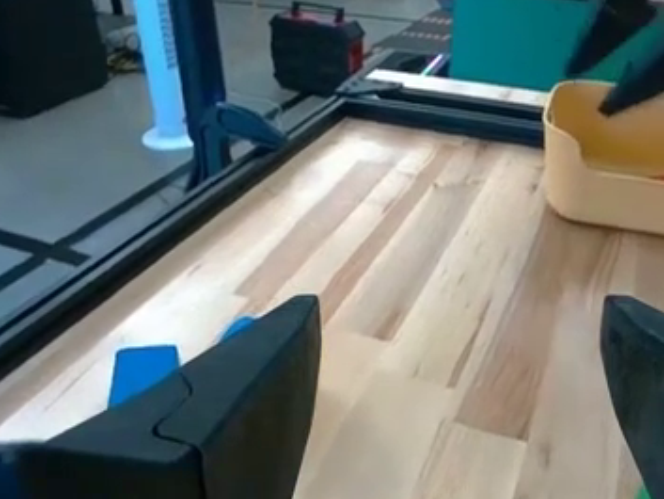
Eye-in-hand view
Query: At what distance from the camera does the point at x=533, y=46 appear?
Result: 4.6 feet
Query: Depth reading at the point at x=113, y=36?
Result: 12.2 feet
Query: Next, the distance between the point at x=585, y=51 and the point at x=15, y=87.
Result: 10.5 feet
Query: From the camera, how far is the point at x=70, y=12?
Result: 10.5 feet
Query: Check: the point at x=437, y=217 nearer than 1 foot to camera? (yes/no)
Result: no
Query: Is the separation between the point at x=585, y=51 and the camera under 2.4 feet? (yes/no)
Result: yes
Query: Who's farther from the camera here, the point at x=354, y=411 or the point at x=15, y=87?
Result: the point at x=15, y=87
